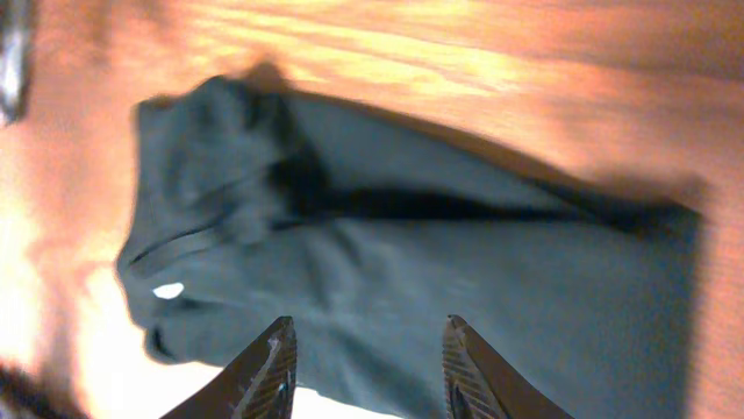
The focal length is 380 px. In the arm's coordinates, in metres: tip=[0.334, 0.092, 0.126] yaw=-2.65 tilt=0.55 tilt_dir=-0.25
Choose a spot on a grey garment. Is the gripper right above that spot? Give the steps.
Grey garment: pixel (319, 219)
Where the gripper would land: (458, 261)
Offset right in the image ≈ -0.083 m
Offset up in the image ≈ 0.018 m
Image right, in the arm's axes = (cos(yaw), sin(yaw)) = (cos(-2.65), sin(-2.65)) = (-0.882, -0.472)
Image up, in the arm's axes = (-sin(yaw), cos(yaw)) = (0.472, -0.882)
Move = offset right * image right + offset up * image up = -0.083 * (-0.882, -0.472) + 0.018 * (0.472, -0.882) = (0.082, 0.023) m
Goal = tip + move = (0.334, 0.092) + (0.082, 0.023) = (0.416, 0.115) m
Distance to move = sqrt(0.082^2 + 0.023^2) = 0.085 m
Lined up (within 0.02 m)? 0.085 >= 0.02, so no
